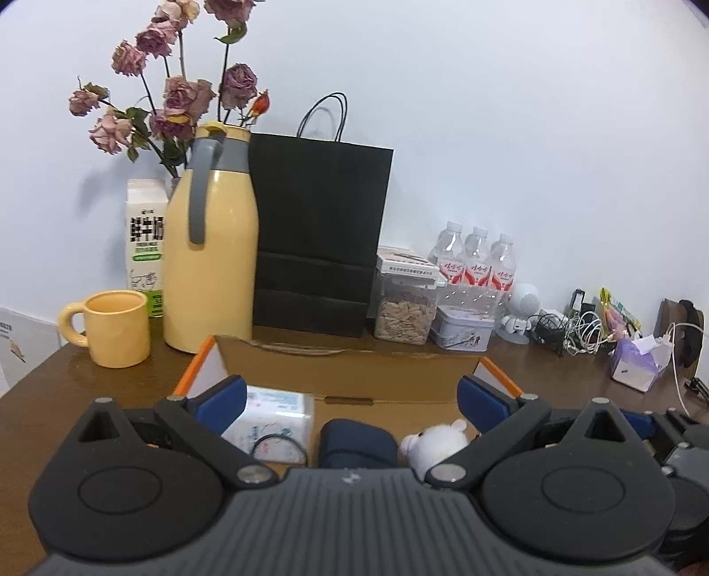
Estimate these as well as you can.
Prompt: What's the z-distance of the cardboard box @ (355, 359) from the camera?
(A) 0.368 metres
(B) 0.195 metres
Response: A

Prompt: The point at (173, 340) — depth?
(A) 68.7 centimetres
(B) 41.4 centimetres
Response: B

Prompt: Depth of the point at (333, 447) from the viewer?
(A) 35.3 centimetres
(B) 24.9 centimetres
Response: B

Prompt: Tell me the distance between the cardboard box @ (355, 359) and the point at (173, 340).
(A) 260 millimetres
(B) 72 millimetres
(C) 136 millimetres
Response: A

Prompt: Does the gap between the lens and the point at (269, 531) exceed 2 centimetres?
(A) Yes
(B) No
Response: A

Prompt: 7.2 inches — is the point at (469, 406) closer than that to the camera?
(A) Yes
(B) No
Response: A

